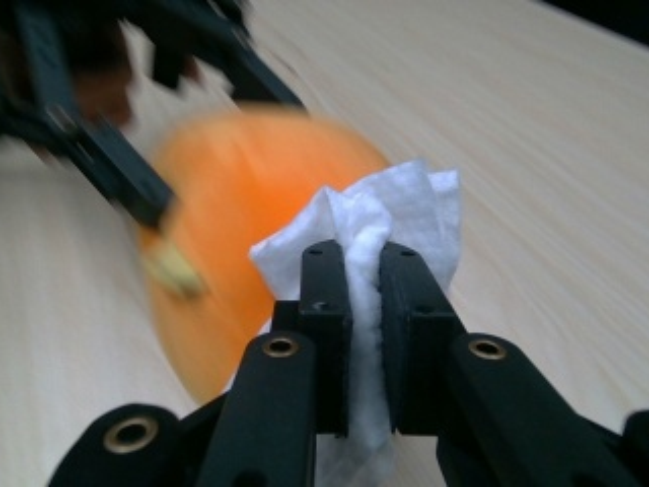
Taking depth into account, what's the distance between the crumpled white wipe located at (392, 207) and the surface at (512, 254)?
16.2 centimetres.

please estimate depth for the toy located at (240, 203)
12.3 centimetres.

Let me know the depth of the crumpled white wipe located at (392, 207).
12.3 centimetres.

Does the camera see the surface at (459, 443) from a shorter distance than the surface at (370, 358)? (Y/N)
Y.

Tell me how far into the scene the surface at (220, 203) sits, measured from the camera.
12.4 centimetres.

